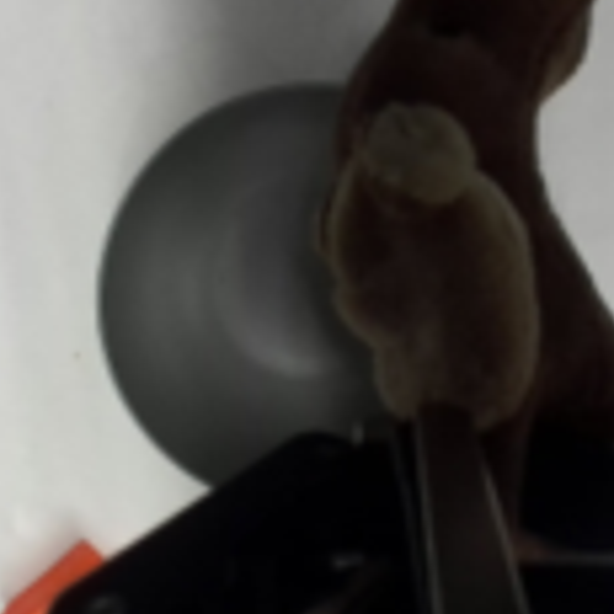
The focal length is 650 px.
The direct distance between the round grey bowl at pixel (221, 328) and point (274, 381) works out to 38 mm.
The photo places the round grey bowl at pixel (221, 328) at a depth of 317 mm.
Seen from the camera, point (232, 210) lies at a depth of 308 mm.
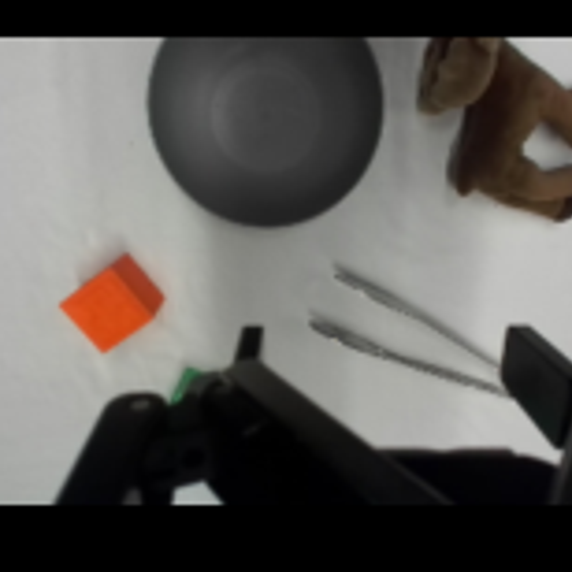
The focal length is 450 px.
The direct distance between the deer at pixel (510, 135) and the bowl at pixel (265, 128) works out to 203 mm.
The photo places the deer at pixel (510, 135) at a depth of 358 mm.
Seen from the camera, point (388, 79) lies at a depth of 387 mm.
